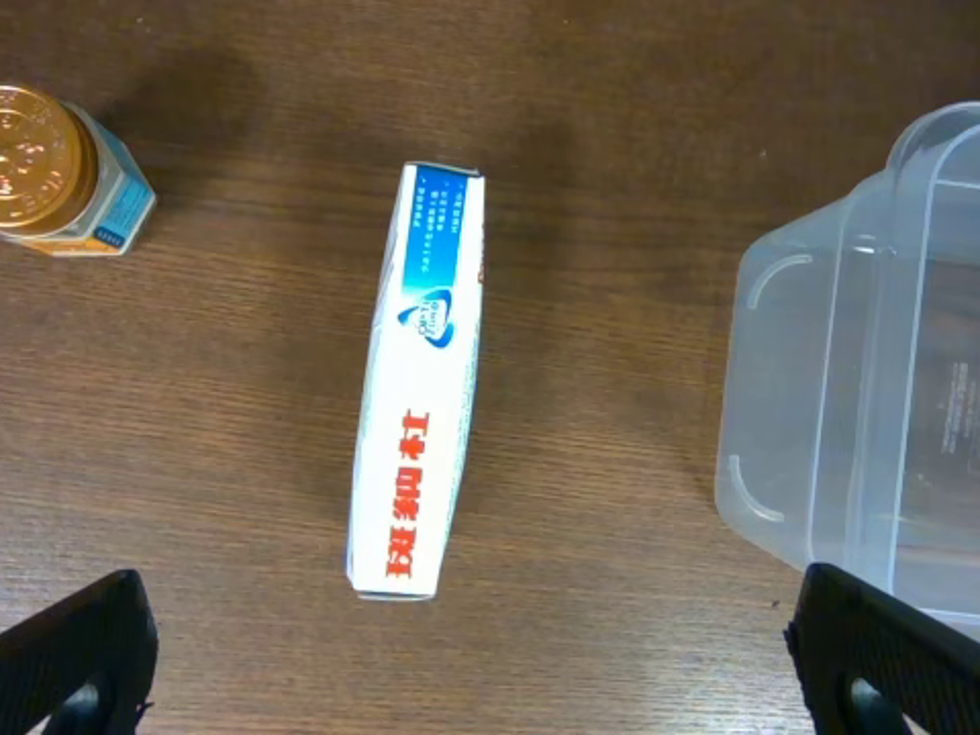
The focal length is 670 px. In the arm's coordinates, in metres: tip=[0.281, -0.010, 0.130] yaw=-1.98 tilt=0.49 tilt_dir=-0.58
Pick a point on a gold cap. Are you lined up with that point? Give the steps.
Gold cap: pixel (23, 168)
Going straight down, the gripper lands at: (446, 499)
Error right in the image ≈ -0.113 m
Error up in the image ≈ 0.088 m
Image right, in the arm's axes = (cos(yaw), sin(yaw)) = (cos(-1.98), sin(-1.98)) = (-0.398, -0.917)
Image up, in the arm's axes = (-sin(yaw), cos(yaw)) = (0.917, -0.398)
Move = error right × image right + error up × image up = -0.113 × (-0.398, -0.917) + 0.088 × (0.917, -0.398) = (0.126, 0.069) m
Goal = tip + move = (0.281, -0.010) + (0.126, 0.069) = (0.407, 0.059) m
Length of the move = √(0.126² + 0.069²) = 0.144 m
Lined up (within 0.02 m)? 0.144 ≥ 0.02, so no
